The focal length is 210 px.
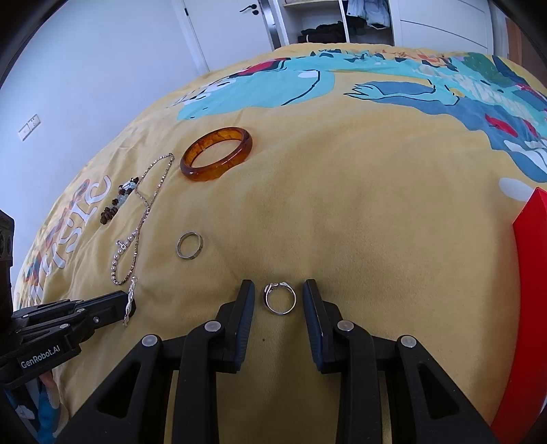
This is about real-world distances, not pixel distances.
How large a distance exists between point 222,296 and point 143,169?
0.237 metres

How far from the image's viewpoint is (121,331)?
10.4 centimetres

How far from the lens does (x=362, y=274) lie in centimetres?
9.4

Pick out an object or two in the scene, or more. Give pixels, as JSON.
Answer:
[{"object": "brown bead bracelet", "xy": [118, 203]}, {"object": "plain silver ring", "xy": [189, 246]}, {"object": "open closet", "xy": [328, 20]}, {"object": "red box", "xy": [527, 307]}, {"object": "amber bangle", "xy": [216, 153]}, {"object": "silver bead necklace", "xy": [136, 235]}]

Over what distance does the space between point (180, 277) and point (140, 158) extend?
0.261 metres

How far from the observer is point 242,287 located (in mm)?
102

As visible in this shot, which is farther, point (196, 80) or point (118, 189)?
point (196, 80)

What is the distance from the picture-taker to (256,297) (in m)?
0.102

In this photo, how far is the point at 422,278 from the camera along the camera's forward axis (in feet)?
0.271

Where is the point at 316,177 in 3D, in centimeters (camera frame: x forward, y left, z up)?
(13.8, -2.6, 3.8)

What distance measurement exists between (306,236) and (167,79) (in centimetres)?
216.7

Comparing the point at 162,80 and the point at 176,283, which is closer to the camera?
the point at 176,283

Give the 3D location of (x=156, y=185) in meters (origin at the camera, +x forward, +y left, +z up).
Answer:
(0.195, 0.130, 0.051)

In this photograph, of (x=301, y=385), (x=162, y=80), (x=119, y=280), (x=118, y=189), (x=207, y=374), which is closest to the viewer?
(x=207, y=374)

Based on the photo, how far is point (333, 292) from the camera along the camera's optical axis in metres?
0.093

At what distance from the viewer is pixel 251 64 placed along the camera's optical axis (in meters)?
0.602

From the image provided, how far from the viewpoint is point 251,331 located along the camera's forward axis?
0.093 meters

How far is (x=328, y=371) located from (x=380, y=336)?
29 millimetres
